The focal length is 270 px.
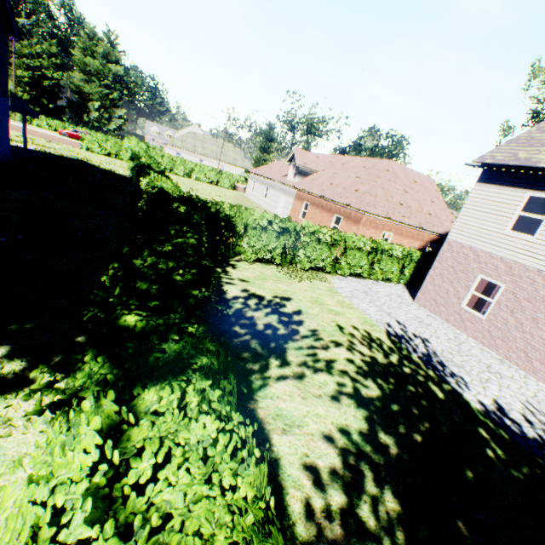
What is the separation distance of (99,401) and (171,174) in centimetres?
4113

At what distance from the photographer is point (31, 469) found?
10.3 ft

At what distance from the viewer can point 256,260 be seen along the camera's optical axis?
42.6 feet

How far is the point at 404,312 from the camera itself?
12266 millimetres

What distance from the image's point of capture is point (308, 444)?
4531 mm

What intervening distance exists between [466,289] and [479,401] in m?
6.27

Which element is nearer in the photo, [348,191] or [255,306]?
[255,306]

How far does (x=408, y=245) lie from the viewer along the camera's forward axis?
20.7m

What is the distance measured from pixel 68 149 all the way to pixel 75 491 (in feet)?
128

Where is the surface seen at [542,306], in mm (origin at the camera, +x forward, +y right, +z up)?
(9742, 9636, -1233)

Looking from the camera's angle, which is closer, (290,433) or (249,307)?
(290,433)

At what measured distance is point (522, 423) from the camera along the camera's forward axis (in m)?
6.88

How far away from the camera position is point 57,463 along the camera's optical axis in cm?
142

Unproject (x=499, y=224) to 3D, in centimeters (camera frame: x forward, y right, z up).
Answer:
(1120, 933, 198)

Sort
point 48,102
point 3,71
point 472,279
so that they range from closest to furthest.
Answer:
point 472,279 < point 3,71 < point 48,102

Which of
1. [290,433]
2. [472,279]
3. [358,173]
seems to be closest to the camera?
[290,433]

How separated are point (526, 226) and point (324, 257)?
11.5 metres

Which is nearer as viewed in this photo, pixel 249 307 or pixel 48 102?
pixel 249 307

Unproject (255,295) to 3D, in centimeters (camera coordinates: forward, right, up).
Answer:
(933, -57, -77)

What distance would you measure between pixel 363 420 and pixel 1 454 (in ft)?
18.0

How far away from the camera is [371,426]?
5312mm

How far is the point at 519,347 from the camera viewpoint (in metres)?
10.2

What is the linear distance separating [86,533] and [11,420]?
3535 millimetres
